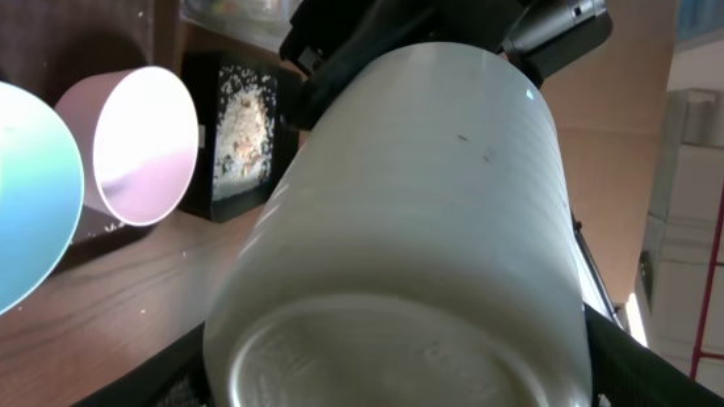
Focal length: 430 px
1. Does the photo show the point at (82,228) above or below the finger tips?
above
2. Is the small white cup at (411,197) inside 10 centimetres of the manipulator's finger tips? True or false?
true
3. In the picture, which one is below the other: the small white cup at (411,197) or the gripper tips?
the gripper tips
